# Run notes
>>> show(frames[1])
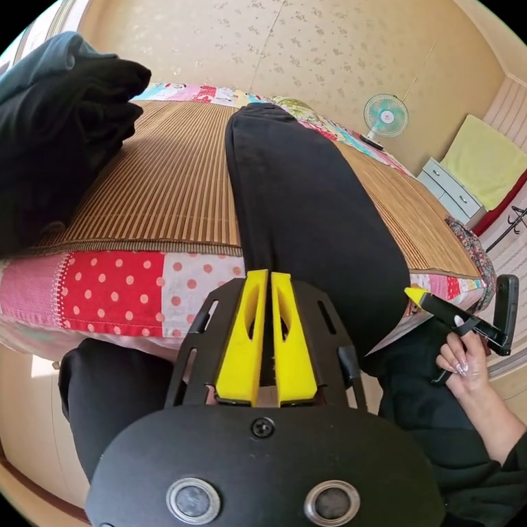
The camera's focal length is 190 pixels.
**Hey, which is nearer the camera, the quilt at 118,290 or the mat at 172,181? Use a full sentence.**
Looking at the quilt at 118,290 and the mat at 172,181, what sits nearer the lens is the quilt.

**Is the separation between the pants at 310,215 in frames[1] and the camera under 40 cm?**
Yes

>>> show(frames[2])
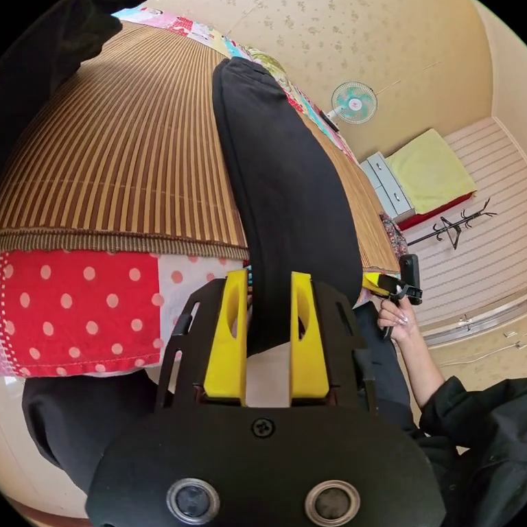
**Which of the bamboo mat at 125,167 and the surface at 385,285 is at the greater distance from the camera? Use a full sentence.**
Comparing the bamboo mat at 125,167 with the surface at 385,285, the object at greater depth is the surface at 385,285.

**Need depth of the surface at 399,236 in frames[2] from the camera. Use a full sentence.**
From where the picture was taken, the surface at 399,236 in frames[2] is about 95.2 cm away.

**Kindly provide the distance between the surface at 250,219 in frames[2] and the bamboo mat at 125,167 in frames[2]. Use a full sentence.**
Going straight from the surface at 250,219 in frames[2] to the bamboo mat at 125,167 in frames[2] covers 13.2 cm.

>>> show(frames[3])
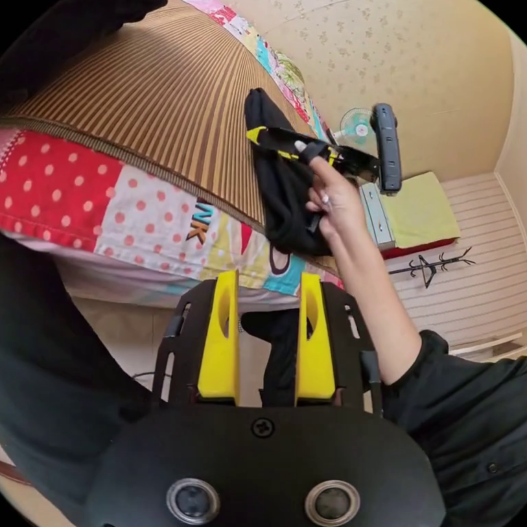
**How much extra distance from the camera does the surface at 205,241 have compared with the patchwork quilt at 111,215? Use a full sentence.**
From the viewpoint, the surface at 205,241 is farther than the patchwork quilt at 111,215 by approximately 8.2 cm.

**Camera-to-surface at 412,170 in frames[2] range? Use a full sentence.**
The surface at 412,170 in frames[2] has a depth from the camera of 185.0 cm.

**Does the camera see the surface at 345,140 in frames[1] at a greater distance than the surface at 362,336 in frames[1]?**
Yes

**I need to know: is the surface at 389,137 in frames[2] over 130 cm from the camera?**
Yes

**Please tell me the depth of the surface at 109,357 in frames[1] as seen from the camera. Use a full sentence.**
The surface at 109,357 in frames[1] is at a depth of 16.0 cm.

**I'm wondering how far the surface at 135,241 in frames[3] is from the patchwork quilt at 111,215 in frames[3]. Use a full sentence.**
The actual distance between the patchwork quilt at 111,215 in frames[3] and the surface at 135,241 in frames[3] is close to 3.4 cm.

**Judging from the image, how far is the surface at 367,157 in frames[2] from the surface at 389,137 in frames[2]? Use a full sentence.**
The actual distance between the surface at 367,157 in frames[2] and the surface at 389,137 in frames[2] is close to 42.9 cm.

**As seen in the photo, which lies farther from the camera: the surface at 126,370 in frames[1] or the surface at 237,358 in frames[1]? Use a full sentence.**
Of the surface at 126,370 in frames[1] and the surface at 237,358 in frames[1], the one with the larger depth is the surface at 126,370 in frames[1].

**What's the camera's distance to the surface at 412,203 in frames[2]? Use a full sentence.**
Looking through the camera, the surface at 412,203 in frames[2] is about 183.6 cm away.

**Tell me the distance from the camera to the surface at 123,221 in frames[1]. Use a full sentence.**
As far as I can tell, the surface at 123,221 in frames[1] is 19.6 cm from the camera.

